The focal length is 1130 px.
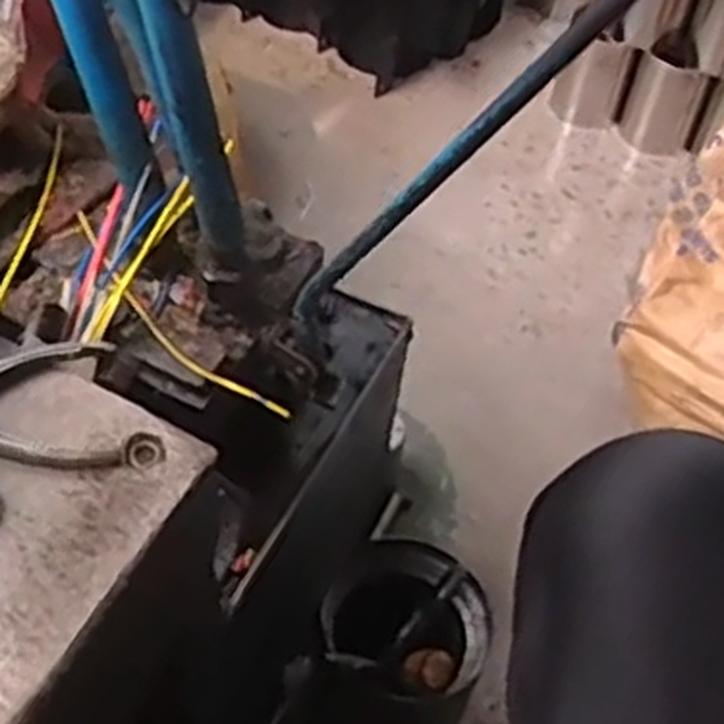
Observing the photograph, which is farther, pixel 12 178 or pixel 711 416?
pixel 711 416

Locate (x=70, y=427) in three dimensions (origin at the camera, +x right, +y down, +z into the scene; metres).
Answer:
(-0.140, 0.032, 0.539)

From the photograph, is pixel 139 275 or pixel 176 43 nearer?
pixel 176 43

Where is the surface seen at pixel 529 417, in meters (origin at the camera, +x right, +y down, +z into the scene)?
(0.166, 0.054, 1.154)

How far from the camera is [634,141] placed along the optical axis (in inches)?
57.12

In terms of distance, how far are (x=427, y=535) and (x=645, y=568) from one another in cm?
52.1

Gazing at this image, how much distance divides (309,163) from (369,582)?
2.138 feet

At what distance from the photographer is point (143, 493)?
52.2 cm

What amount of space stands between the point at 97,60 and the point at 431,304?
0.67m

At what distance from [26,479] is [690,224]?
74.3 cm

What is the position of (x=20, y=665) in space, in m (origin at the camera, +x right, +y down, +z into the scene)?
(-0.140, 0.124, 0.466)

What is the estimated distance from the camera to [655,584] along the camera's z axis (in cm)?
52.0

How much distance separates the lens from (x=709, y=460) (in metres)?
0.53

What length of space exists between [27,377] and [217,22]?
1.05 metres

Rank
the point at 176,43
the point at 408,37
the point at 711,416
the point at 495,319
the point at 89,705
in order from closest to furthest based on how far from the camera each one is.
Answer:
the point at 176,43, the point at 89,705, the point at 711,416, the point at 495,319, the point at 408,37

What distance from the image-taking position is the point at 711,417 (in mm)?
1006

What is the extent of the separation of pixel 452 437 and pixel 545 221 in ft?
1.12

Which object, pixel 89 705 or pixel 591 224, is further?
pixel 591 224

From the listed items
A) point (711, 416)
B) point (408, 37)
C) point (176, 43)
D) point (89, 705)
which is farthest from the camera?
point (408, 37)

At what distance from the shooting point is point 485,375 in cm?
117.7

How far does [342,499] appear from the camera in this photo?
1.02 meters

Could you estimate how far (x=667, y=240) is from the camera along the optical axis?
107.3cm

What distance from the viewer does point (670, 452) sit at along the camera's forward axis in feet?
1.75
